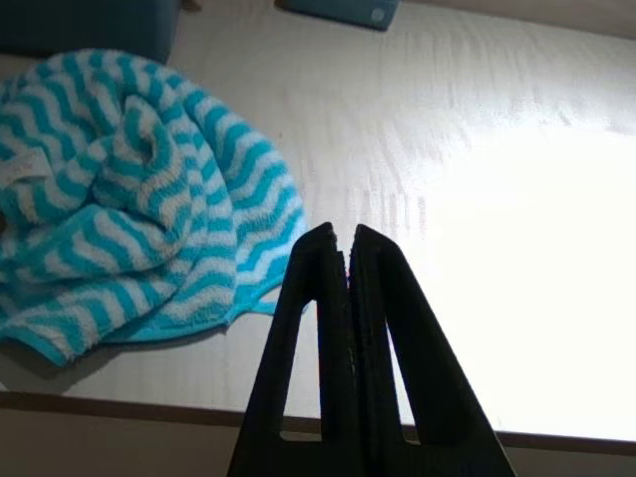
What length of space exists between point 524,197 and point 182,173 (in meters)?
0.305

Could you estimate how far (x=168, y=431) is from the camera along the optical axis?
36.7 cm

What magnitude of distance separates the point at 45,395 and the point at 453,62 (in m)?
0.509

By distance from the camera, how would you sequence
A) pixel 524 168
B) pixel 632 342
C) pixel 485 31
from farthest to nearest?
pixel 485 31 → pixel 524 168 → pixel 632 342

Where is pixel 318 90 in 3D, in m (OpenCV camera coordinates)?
(0.000, -0.133, 0.596)

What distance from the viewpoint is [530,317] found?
459 mm

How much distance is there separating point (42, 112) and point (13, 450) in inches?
8.26

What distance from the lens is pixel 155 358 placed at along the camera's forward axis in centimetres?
37.2

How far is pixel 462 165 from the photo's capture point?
1.847 feet

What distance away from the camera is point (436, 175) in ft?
1.790

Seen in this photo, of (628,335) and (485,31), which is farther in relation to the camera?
(485,31)

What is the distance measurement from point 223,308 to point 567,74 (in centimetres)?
49.7

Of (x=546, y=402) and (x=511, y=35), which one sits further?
(x=511, y=35)

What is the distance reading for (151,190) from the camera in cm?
36.2

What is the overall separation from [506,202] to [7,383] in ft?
1.294

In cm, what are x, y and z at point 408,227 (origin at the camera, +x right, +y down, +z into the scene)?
(6.8, -0.8, 49.7)

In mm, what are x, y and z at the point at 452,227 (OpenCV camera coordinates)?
(103, -8, 507)

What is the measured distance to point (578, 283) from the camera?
0.491 m

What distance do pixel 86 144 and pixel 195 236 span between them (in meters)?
0.088

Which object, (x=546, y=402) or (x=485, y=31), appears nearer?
(x=546, y=402)

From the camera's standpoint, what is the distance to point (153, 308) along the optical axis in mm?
366

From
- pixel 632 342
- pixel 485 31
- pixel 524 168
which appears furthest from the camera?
pixel 485 31

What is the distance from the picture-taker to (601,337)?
0.460m
